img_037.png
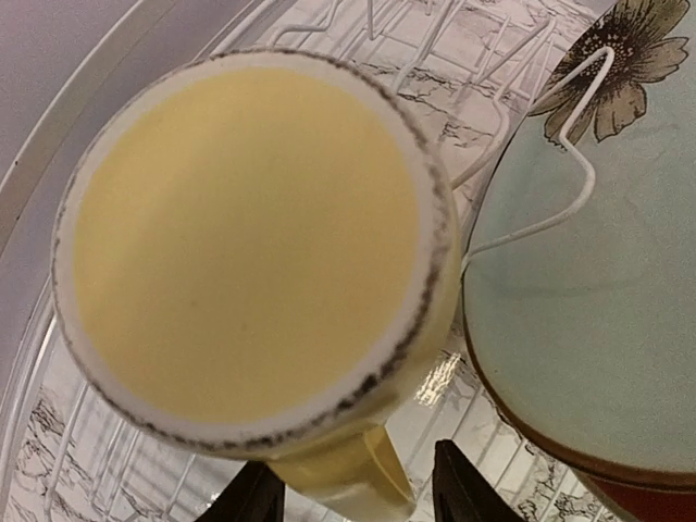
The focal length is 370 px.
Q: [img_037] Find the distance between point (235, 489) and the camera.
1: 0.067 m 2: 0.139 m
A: 1
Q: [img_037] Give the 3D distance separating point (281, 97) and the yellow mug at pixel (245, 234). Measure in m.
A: 0.019 m
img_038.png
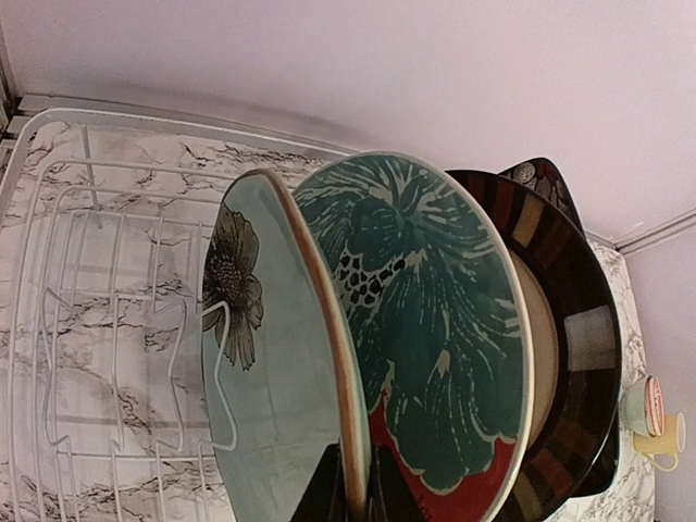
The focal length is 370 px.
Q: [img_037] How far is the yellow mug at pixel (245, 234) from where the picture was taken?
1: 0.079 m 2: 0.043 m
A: 2
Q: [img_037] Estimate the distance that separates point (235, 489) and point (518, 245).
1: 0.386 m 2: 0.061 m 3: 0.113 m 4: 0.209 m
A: 3
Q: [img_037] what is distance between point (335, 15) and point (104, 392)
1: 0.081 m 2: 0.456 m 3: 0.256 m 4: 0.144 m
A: 3
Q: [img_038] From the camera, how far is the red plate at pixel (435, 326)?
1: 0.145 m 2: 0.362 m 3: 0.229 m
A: 1
